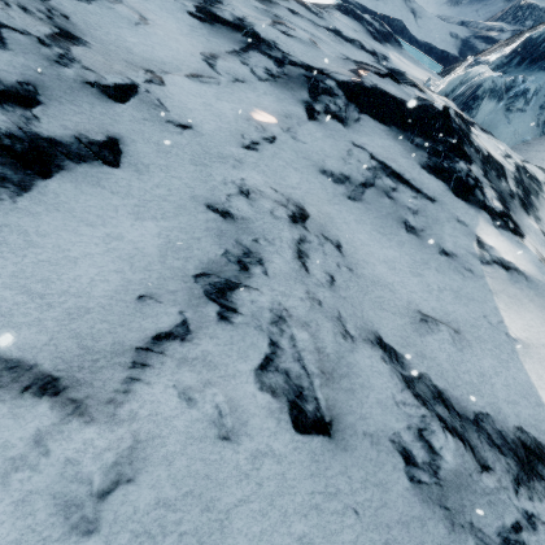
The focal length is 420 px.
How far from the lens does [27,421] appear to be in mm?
2836

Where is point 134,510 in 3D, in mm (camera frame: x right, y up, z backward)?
(-894, -1557, -2689)

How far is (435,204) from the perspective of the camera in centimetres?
869

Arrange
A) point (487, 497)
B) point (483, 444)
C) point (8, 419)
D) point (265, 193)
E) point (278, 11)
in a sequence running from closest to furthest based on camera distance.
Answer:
1. point (8, 419)
2. point (487, 497)
3. point (483, 444)
4. point (265, 193)
5. point (278, 11)

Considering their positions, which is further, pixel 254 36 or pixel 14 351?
pixel 254 36

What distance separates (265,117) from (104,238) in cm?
477

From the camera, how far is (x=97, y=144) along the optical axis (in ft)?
17.4

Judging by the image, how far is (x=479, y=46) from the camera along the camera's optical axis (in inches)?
1482

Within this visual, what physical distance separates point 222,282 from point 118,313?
1.15 metres

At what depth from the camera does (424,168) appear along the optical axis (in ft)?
31.2

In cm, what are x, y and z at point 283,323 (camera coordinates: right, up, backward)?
(13, -55, -433)

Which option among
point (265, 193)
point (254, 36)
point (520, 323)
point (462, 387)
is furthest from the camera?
point (254, 36)

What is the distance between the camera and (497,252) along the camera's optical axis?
8.25 metres

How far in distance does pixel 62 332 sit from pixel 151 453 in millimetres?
1260

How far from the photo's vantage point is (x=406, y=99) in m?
11.2

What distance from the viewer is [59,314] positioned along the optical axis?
3597 millimetres

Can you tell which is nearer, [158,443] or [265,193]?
[158,443]

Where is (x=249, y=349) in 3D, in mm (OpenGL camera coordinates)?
(-207, -742, -3933)

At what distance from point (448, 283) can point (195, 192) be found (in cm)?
442

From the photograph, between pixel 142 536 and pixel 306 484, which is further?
pixel 306 484

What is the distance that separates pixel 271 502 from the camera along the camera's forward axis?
304 centimetres

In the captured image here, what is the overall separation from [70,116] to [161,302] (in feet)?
9.62

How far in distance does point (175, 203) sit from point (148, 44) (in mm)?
4628
